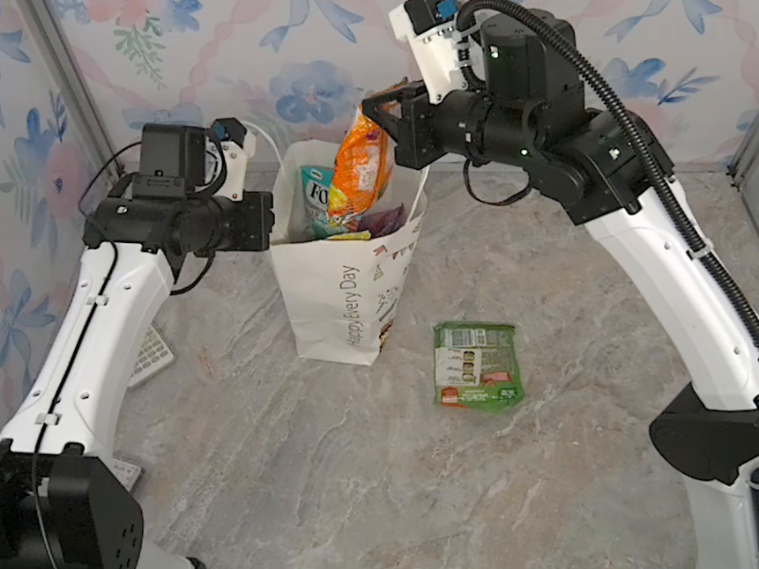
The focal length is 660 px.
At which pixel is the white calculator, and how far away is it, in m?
(154, 355), 0.971 m
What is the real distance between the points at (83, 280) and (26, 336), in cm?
57.0
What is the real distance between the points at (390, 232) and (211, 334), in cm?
38.2
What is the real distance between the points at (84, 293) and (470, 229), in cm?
74.2
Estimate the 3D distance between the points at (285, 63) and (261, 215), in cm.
46.0
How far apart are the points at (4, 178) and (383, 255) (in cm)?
57.0
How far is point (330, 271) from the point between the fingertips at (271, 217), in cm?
10.1
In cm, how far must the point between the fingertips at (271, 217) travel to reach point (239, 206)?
10.5
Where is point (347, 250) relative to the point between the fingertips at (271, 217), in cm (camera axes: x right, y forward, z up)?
9.7, -3.4, -4.1
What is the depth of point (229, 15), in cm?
103.4
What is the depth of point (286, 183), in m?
0.875
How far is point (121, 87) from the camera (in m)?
1.131
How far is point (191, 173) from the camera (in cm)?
63.5
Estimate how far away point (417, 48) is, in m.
0.575
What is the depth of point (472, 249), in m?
1.116
